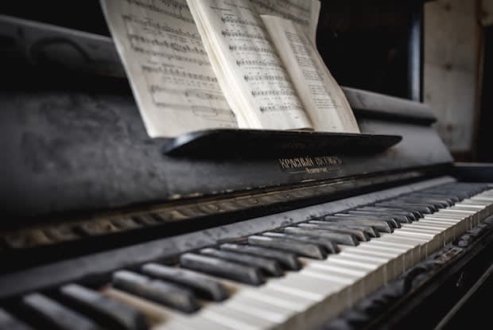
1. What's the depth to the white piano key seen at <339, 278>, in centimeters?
45.7
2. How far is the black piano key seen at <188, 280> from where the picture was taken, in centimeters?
44.2
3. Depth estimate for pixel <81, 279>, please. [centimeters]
45.3
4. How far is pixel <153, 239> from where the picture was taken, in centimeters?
52.2
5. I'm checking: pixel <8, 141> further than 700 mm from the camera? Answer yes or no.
No
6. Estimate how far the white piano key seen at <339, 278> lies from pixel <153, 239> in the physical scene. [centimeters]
17.8
